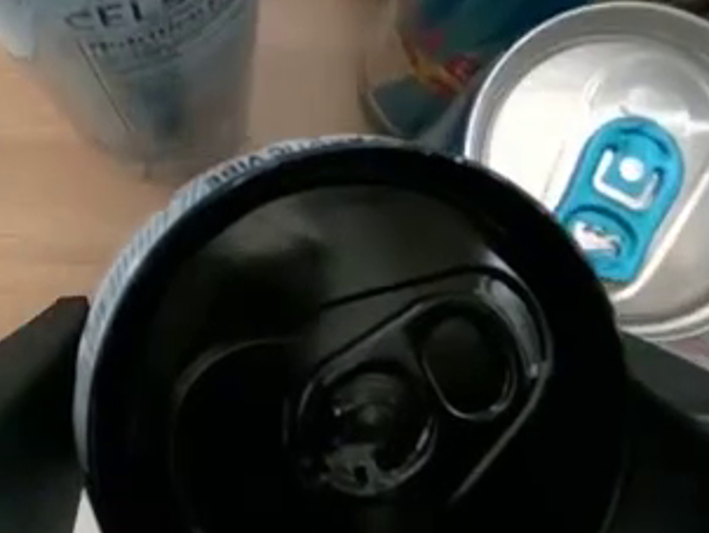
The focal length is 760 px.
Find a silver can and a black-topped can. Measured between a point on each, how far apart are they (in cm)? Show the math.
Silver can: pixel (632, 123), depth ~ 11.6 cm
Black-topped can: pixel (350, 369), depth ~ 7.7 cm
Difference across the image ~ 5.7 cm
Depth difference = 11.6 - 7.7 = 3.9 cm
Total distance = sqrt(difference across the image**2 + depth difference**2) = sqrt(5.7**2 + 3.9**2) = 6.9 cm
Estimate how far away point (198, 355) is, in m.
0.08
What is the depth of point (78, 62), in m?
0.12
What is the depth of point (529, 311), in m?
0.08
